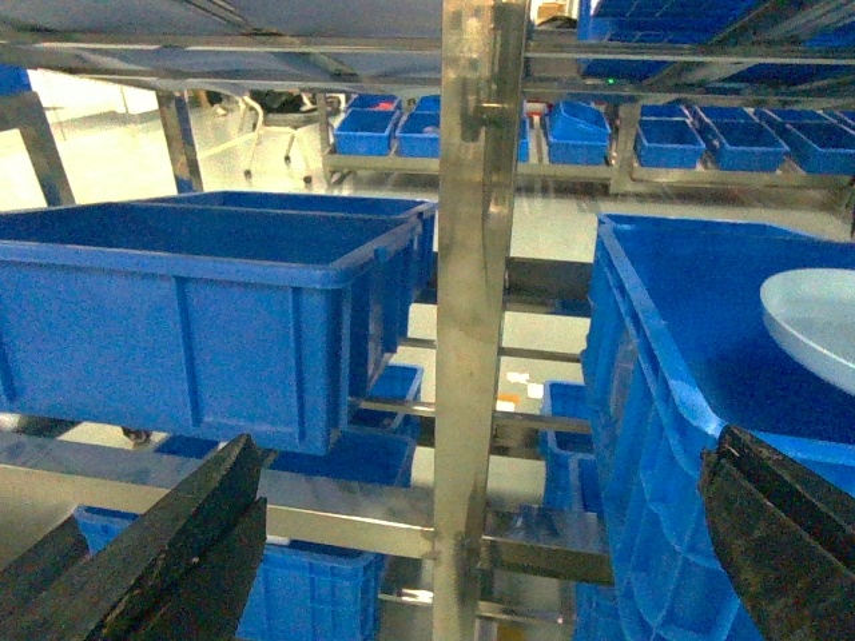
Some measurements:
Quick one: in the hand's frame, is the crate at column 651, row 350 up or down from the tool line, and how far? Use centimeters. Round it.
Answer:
The up/down offset of the crate at column 651, row 350 from the tool axis, in the gripper's own frame, is 11 centimeters down.
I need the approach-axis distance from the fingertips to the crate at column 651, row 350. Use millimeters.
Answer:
Projected onto the approach axis, the distance from the fingertips to the crate at column 651, row 350 comes to 207 millimeters.
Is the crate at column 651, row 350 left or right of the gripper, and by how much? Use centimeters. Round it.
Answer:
In the left-right direction, the crate at column 651, row 350 is displaced from the claw by 12 centimeters to the right.
